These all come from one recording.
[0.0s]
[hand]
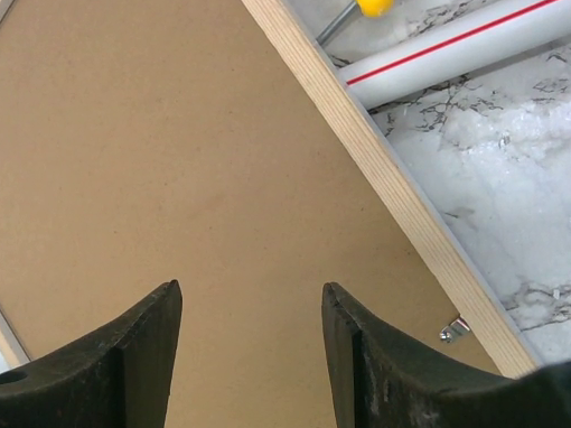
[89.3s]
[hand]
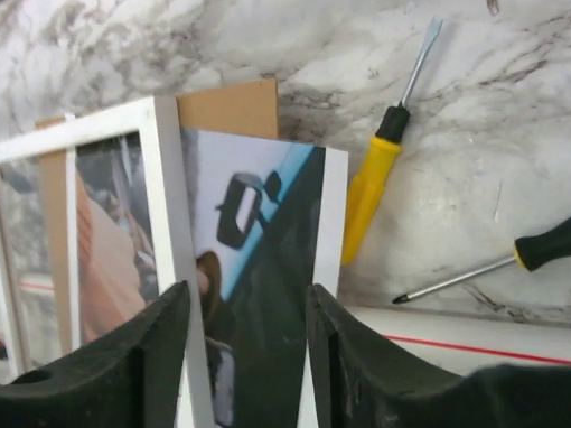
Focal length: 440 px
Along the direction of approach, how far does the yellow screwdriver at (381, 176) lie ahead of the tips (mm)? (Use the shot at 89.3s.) 108 millimetres.
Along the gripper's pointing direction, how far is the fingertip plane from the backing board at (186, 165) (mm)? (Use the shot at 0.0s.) 116 millimetres.
